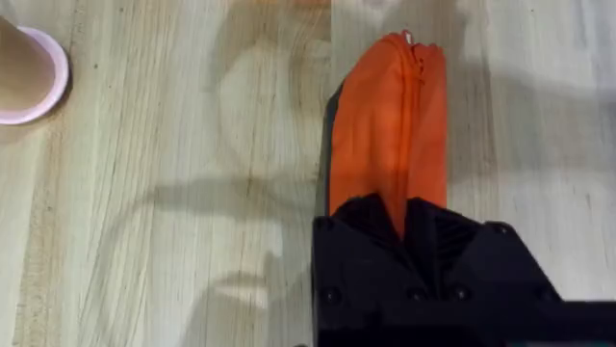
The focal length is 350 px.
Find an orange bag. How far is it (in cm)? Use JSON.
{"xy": [388, 162], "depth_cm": 18.7}
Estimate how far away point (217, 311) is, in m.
0.260
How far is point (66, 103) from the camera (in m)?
0.280
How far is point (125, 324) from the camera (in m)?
0.256
